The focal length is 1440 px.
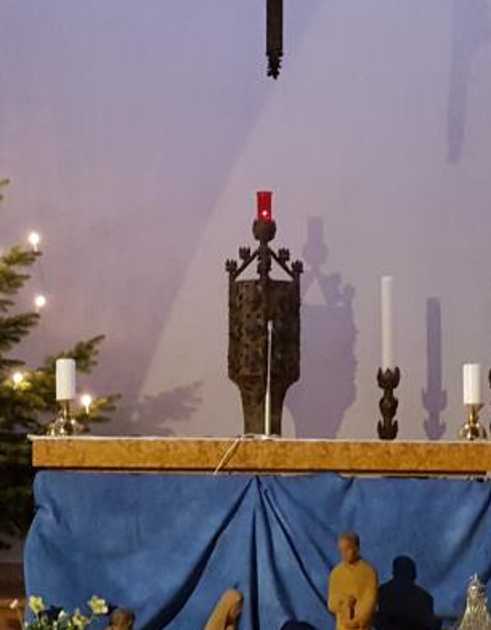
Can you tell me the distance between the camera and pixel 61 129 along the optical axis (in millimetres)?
8836

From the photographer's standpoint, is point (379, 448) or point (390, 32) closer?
point (379, 448)

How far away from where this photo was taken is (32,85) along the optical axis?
8834 millimetres

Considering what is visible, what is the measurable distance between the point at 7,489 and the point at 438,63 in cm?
374

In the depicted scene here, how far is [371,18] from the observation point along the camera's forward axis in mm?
8882

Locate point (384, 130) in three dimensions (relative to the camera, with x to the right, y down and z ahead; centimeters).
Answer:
(85, -112, 879)

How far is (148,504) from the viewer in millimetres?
5484

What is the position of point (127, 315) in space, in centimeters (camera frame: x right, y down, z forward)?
(-71, 0, 869)

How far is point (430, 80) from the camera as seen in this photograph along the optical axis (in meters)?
8.81

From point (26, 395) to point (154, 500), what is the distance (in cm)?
191

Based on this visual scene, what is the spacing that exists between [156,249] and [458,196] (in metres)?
1.85

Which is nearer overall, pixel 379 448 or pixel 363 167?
pixel 379 448

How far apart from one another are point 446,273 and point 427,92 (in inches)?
44.3

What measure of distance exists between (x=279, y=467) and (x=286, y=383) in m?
1.38

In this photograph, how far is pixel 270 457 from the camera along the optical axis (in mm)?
5496

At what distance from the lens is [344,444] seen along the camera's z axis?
18.0 feet

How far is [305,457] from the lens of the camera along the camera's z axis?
18.0ft

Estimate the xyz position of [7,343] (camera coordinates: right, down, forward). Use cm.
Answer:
(-124, 15, 755)

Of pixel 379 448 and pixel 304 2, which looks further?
pixel 304 2

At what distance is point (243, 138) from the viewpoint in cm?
879

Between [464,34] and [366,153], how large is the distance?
0.96 m
